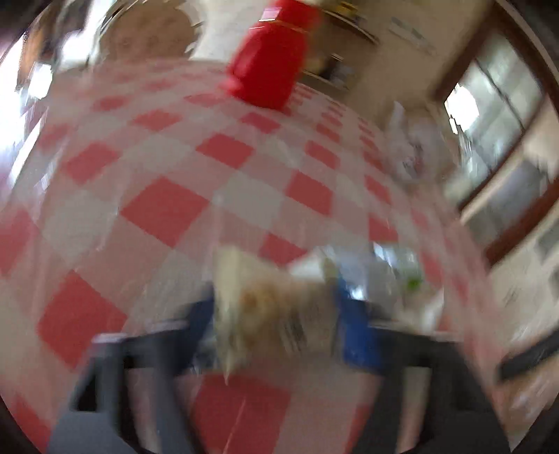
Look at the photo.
(1) What's the depth of the spot at pixel x=154, y=224 in this frame?
[A] 0.140 m
[B] 0.854 m
[C] 0.256 m
[D] 0.468 m
Solution: [A]
(2) I need to know: is the spot at pixel x=220, y=105 over 0.2 m from the camera?
[A] Yes
[B] No
Solution: [A]
(3) How much distance separates the camera from the spot at pixel x=388, y=240?
[A] 0.057 m
[B] 0.027 m
[C] 0.250 m
[D] 0.119 m
Solution: [C]
(4) Which sits closer to the camera, the spot at pixel x=240, y=140 or the spot at pixel x=402, y=103, in this frame?
[A] the spot at pixel x=402, y=103
[B] the spot at pixel x=240, y=140
Solution: [B]
(5) Say the depth of the spot at pixel x=399, y=350.
[A] 0.037 m
[B] 0.062 m
Solution: [B]
(6) Please tell me the depth of the spot at pixel x=262, y=132 as seen from the camera.
[A] 0.288 m
[B] 0.115 m
[C] 0.182 m
Solution: [A]
